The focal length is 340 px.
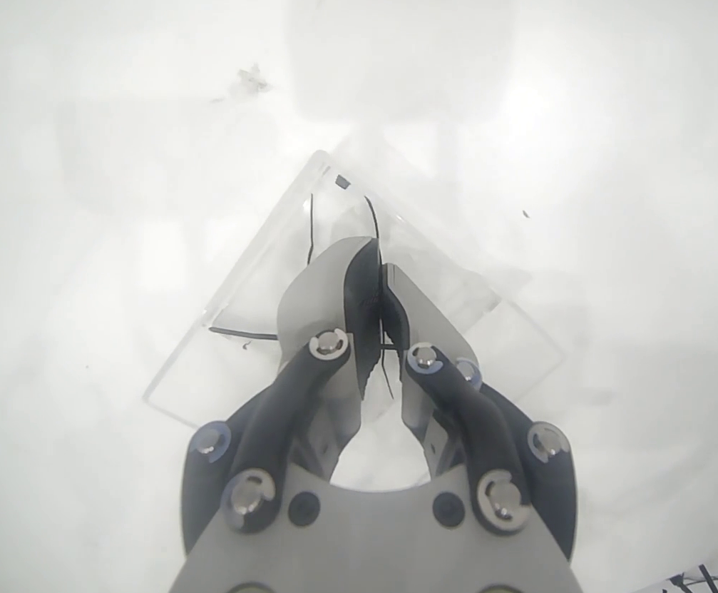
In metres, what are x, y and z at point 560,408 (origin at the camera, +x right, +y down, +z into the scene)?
(0.103, 0.057, 0.168)

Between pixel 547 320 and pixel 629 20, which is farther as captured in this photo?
pixel 547 320

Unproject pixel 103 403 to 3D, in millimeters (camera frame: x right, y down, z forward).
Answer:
(-124, 52, 171)

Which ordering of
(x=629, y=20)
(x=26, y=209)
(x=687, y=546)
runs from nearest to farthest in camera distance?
(x=629, y=20)
(x=26, y=209)
(x=687, y=546)

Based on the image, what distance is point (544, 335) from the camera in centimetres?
15.1

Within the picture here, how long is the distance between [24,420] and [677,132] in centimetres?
32.8

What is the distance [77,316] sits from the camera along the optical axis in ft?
0.495

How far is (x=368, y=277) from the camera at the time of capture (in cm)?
12.3

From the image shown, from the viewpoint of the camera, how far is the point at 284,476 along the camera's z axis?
2.55 inches

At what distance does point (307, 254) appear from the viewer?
0.137 m

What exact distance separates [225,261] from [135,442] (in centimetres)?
11.6

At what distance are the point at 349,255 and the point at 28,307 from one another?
0.477ft

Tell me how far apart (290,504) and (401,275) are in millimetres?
84

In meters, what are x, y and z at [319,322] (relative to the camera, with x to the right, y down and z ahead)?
(-0.012, 0.008, 0.106)

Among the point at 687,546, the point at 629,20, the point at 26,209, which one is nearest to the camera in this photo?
the point at 629,20

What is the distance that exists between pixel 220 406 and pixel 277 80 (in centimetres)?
14.3

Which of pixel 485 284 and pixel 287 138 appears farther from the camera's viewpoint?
pixel 485 284

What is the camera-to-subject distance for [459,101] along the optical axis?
0.112 m

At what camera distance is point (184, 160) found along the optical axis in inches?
4.83

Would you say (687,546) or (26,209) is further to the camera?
(687,546)

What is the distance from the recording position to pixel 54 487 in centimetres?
19.9

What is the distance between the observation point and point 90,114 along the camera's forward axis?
0.382ft

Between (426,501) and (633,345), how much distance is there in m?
0.151
